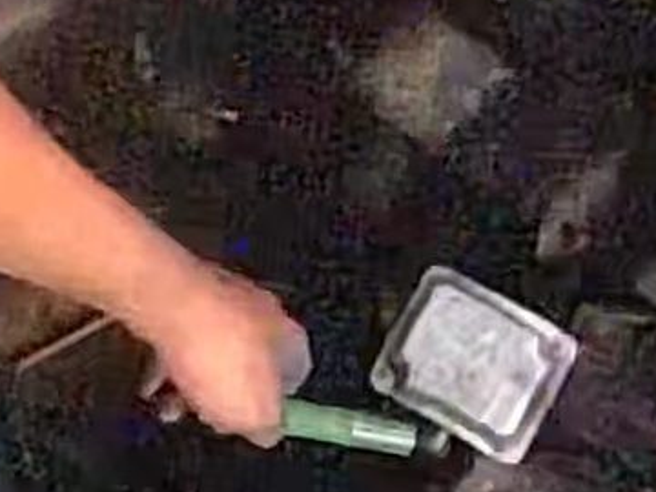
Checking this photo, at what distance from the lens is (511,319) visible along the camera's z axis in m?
0.711

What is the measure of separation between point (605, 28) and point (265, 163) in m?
0.339

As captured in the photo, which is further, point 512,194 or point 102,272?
point 512,194

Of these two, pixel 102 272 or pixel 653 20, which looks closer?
pixel 102 272

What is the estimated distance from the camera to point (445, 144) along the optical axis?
4.172 feet

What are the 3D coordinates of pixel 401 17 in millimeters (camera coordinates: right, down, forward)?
(70, -215, 1305)

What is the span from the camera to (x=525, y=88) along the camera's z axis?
1.247 meters

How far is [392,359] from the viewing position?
2.366ft

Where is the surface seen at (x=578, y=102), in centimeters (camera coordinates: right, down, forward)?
(22.1, -12.6, 122.9)

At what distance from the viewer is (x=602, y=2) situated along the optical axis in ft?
4.051

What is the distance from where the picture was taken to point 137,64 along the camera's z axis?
133.5 cm

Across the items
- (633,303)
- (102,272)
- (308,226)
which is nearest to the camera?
(102,272)

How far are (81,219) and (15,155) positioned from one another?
0.048 metres

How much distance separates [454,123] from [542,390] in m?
0.585

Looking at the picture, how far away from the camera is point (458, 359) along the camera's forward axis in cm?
70.8

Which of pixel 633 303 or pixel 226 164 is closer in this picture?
pixel 633 303

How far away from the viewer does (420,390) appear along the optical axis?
713 millimetres

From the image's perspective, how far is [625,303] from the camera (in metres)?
1.188

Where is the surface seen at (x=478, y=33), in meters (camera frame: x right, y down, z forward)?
(0.139, -0.195, 1.278)

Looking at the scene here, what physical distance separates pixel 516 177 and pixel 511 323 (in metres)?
0.558

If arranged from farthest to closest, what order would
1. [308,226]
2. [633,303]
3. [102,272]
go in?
[308,226]
[633,303]
[102,272]

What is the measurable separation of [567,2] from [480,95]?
0.375ft

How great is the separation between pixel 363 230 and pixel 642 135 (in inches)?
10.51
